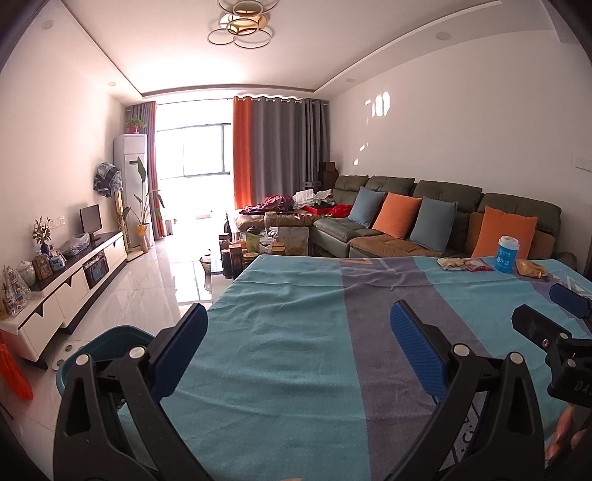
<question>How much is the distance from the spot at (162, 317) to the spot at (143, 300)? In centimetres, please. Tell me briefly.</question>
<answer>distance from the spot at (162, 317) to the spot at (143, 300) is roughly 36.9 cm</answer>
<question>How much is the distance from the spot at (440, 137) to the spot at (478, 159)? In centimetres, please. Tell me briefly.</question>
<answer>distance from the spot at (440, 137) to the spot at (478, 159) is roughly 48.0 cm</answer>
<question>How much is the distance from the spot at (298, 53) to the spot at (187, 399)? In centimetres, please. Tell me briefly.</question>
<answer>distance from the spot at (298, 53) to the spot at (187, 399) is roughly 300.7 cm</answer>
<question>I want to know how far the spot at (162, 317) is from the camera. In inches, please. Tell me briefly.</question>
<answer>The range from the camera to the spot at (162, 317) is 53.3 in.</answer>
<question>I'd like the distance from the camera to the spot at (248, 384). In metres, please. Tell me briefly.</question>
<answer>Looking through the camera, the spot at (248, 384) is about 0.173 m away.</answer>
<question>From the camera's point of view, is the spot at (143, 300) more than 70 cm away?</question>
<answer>yep</answer>
